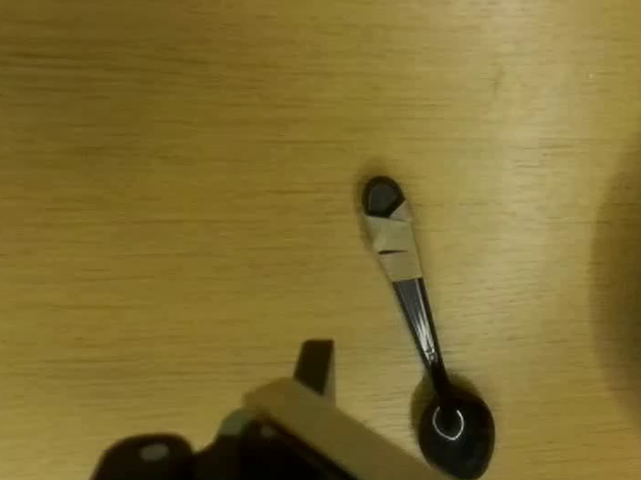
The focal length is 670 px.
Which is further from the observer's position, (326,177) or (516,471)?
(516,471)

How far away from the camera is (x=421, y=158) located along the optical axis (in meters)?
0.26

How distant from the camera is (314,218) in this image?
0.27 meters

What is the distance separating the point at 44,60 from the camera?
0.805ft

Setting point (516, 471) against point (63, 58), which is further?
point (516, 471)

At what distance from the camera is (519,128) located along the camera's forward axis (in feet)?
0.86

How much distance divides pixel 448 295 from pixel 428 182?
0.05 metres

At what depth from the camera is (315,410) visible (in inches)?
4.21

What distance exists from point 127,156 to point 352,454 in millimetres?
190

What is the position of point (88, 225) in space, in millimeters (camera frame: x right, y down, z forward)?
(-87, -5, 264)

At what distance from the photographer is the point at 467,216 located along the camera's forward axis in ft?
0.90

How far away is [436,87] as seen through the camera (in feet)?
0.84

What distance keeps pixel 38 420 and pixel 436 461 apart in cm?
17.2

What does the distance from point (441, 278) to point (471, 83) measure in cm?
8.1

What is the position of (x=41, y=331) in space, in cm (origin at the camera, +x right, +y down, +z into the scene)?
(-11.0, 3.6, 27.5)

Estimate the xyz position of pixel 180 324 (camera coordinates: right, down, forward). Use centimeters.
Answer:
(-5.6, 3.5, 27.8)

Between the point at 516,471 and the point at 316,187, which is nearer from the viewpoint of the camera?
the point at 316,187

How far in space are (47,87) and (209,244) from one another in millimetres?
79

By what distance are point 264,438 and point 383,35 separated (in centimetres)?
18.0

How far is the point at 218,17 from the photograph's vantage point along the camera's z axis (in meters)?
0.24

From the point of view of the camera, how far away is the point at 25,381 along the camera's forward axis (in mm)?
281
